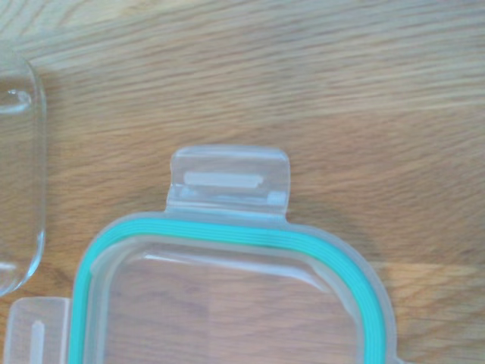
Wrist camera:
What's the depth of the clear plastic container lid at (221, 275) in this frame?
175 millimetres

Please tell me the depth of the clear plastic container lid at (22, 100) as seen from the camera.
217 millimetres

